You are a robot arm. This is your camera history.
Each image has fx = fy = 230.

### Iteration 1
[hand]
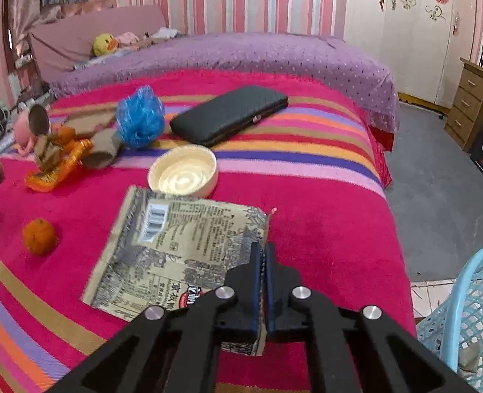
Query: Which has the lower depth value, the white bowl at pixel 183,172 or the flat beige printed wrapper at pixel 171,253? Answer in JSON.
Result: {"answer": "flat beige printed wrapper"}
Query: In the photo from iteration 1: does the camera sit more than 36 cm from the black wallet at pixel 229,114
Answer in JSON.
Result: {"answer": false}

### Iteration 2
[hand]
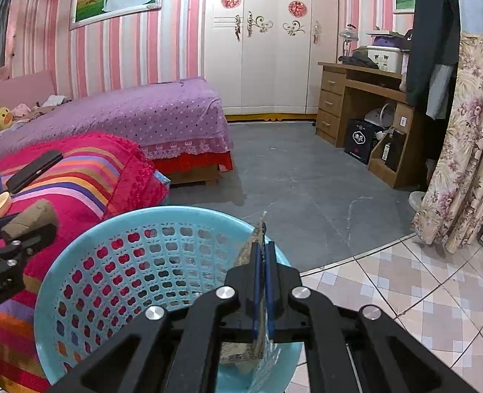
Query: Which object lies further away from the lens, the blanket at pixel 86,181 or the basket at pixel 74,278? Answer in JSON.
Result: {"answer": "blanket"}
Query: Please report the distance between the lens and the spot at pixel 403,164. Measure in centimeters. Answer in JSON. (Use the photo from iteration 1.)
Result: {"answer_cm": 104.4}
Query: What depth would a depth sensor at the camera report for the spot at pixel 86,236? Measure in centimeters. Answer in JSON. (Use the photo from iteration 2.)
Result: {"answer_cm": 21.6}

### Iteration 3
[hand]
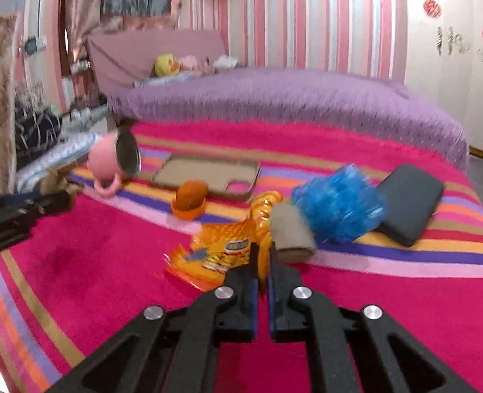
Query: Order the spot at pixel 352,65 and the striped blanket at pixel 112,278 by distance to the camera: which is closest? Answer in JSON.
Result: {"answer": "striped blanket at pixel 112,278"}
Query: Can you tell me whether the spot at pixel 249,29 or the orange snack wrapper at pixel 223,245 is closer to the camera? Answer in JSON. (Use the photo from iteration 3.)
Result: {"answer": "orange snack wrapper at pixel 223,245"}
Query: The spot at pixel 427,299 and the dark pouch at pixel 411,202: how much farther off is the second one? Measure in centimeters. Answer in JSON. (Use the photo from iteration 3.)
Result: {"answer_cm": 8.1}
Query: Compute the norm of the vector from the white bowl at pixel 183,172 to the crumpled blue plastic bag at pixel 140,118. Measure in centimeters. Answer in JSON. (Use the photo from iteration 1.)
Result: {"answer_cm": 8.6}
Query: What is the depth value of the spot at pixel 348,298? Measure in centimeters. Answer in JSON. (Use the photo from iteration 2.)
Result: {"answer_cm": 67.0}
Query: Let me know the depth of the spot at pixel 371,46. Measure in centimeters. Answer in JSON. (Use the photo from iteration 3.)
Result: {"answer_cm": 191.8}
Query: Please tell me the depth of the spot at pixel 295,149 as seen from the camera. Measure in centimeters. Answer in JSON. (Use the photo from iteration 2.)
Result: {"answer_cm": 178.9}
